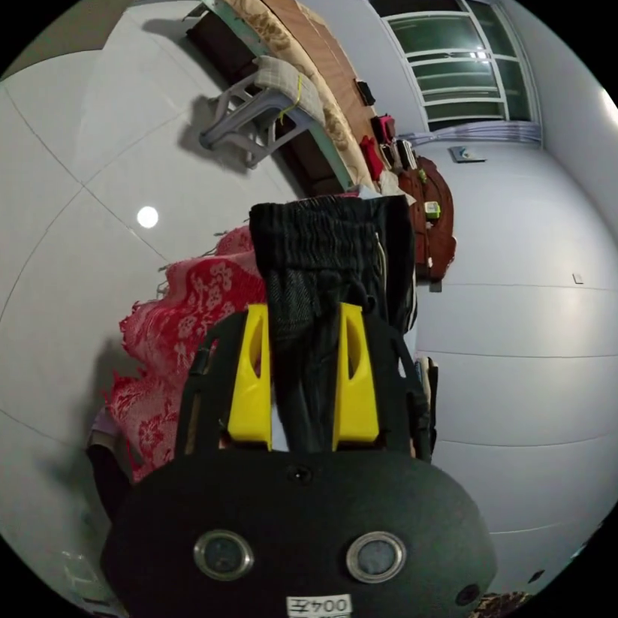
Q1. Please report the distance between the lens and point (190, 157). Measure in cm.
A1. Approx. 66.5 centimeters.

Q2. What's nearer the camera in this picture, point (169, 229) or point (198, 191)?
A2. Point (169, 229).

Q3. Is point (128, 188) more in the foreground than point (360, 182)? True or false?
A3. True.

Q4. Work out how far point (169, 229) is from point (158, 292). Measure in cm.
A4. Approx. 22.9 centimeters.

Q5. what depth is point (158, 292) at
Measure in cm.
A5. Approx. 58.1 centimeters.

